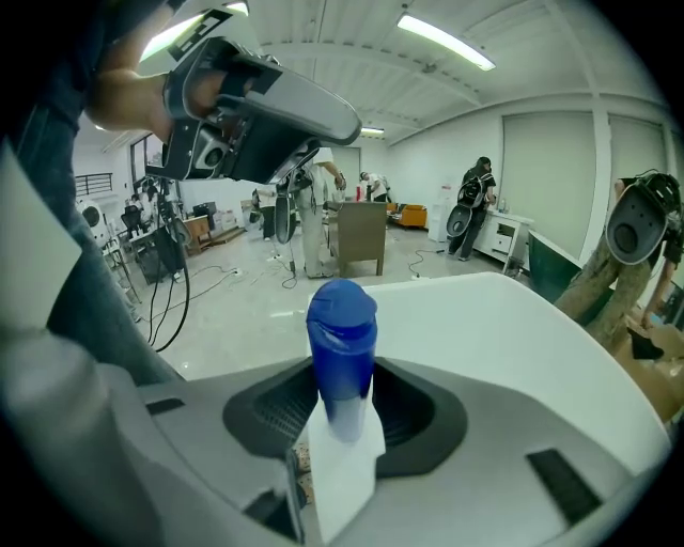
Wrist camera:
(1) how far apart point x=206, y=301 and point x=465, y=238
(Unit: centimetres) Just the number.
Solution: 348
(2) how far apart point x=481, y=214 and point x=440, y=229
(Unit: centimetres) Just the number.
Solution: 110
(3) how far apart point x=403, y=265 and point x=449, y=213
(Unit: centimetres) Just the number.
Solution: 191
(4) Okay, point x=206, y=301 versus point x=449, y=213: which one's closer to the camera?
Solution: point x=206, y=301
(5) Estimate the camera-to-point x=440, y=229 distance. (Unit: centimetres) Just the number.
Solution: 302
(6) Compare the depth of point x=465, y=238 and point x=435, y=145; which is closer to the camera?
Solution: point x=465, y=238
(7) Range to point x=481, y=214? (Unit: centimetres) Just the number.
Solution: 192
